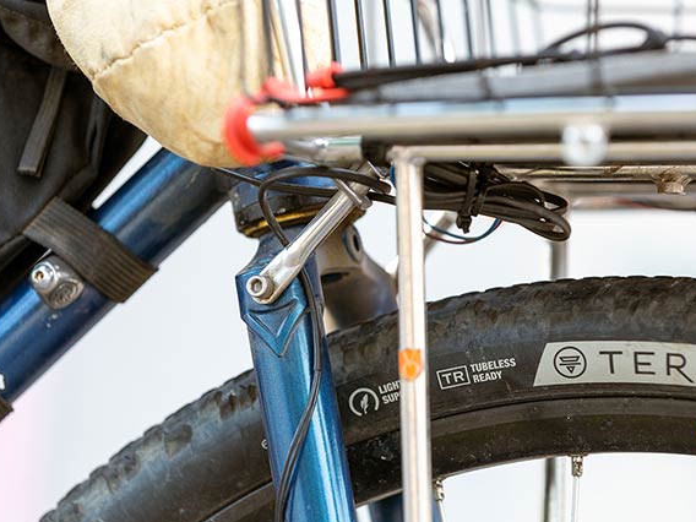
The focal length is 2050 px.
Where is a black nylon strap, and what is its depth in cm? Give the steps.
Pixel: (90, 250)
Edges: (38, 213), (140, 286)
Apparent span = √((140 − 38)² + (286 − 213)²) = 125 px
Real span ≈ 6.0 cm
Depth = focal length × real span ÷ apparent span = 2050 × 6.0 ÷ 125 = 98.4 cm
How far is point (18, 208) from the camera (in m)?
0.984
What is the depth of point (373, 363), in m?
0.892
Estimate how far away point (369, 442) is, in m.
0.898
